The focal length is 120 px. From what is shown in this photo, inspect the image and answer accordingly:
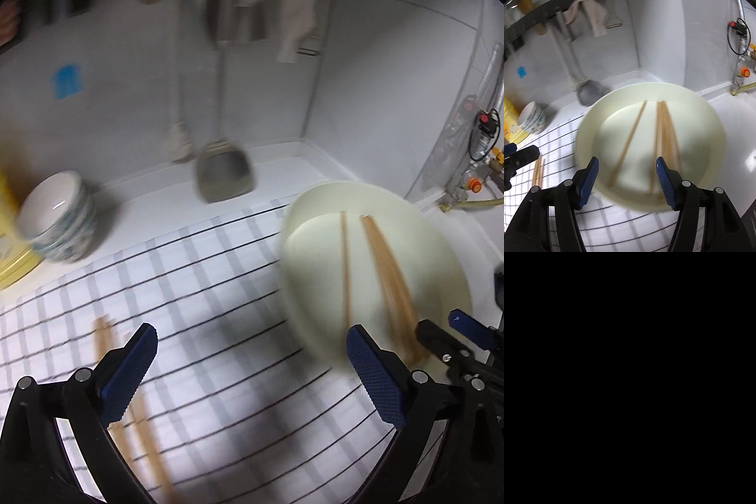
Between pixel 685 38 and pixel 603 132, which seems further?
pixel 603 132

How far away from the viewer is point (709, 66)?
0.829 feet

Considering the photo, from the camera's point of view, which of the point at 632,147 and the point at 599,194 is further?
the point at 632,147

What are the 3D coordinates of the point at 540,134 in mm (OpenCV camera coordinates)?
(-318, 27, 339)

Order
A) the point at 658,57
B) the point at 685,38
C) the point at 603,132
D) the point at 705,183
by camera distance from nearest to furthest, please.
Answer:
the point at 705,183 < the point at 685,38 < the point at 603,132 < the point at 658,57

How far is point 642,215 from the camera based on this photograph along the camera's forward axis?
6.65 inches

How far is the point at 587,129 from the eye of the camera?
0.838ft

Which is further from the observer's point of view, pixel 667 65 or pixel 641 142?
pixel 667 65

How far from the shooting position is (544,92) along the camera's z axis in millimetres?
375

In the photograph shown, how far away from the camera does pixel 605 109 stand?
0.981 ft

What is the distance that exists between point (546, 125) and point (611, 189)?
383 millimetres

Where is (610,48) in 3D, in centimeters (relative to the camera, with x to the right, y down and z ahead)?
(-7.0, -29.2, 37.3)

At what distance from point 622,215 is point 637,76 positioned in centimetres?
49.0

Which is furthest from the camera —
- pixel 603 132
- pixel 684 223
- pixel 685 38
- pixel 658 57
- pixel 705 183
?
pixel 658 57

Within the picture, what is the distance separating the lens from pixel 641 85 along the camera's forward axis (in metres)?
0.299

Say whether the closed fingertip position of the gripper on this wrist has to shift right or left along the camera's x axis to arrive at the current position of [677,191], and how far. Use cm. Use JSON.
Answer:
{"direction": "right", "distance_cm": 3.4}

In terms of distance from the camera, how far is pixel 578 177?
0.267 ft

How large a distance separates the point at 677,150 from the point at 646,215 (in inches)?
5.46

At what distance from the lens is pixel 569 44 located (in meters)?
0.262

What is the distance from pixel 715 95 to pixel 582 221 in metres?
0.521

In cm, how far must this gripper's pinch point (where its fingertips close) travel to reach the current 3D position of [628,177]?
9.2

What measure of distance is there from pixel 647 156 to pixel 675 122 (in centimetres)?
10.9

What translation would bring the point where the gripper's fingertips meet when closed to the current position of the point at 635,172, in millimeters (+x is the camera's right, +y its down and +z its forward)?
(12, 42, 82)

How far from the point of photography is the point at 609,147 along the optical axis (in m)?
0.254

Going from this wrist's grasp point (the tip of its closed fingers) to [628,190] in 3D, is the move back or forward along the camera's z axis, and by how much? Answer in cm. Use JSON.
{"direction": "forward", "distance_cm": 6.0}

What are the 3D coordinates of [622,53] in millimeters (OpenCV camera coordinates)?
(-29, -284, 405)

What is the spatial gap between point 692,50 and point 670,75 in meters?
0.112
